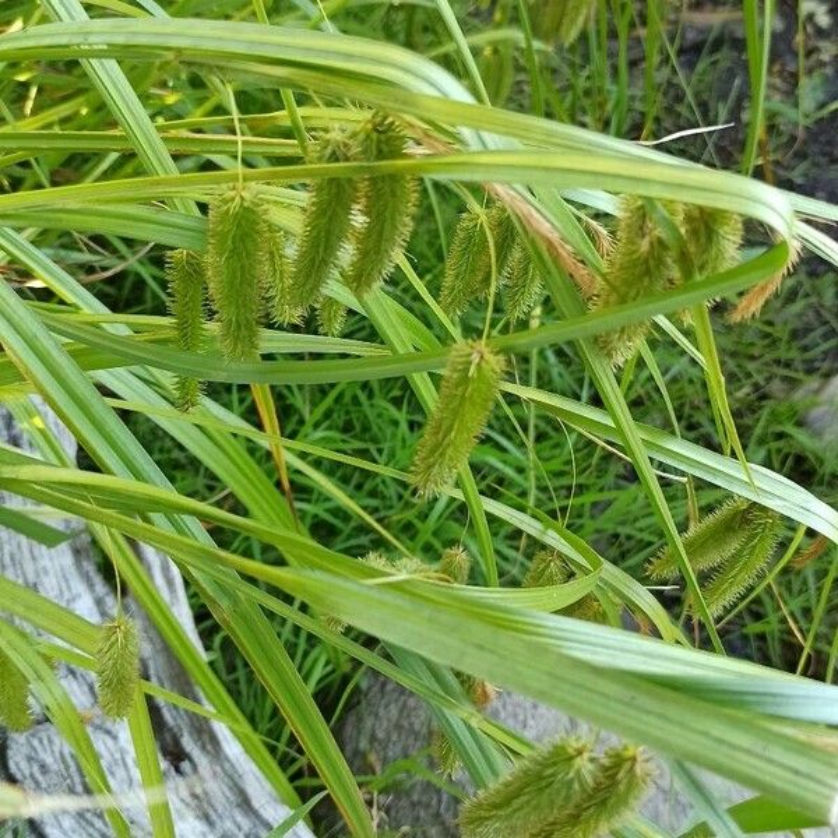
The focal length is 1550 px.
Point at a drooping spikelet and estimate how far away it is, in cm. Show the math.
Location: (381, 207)
Endpoints: (373, 287), (390, 118)
Apparent size = √((390 - 373)² + (287 - 118)²) = 170 px
Actual size ≈ 5.0 cm
Distance = focal length · actual size / apparent size = 1550 · 5.0 / 170 = 45.6 cm
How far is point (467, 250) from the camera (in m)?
0.542
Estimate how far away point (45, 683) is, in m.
0.636
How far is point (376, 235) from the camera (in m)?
0.459
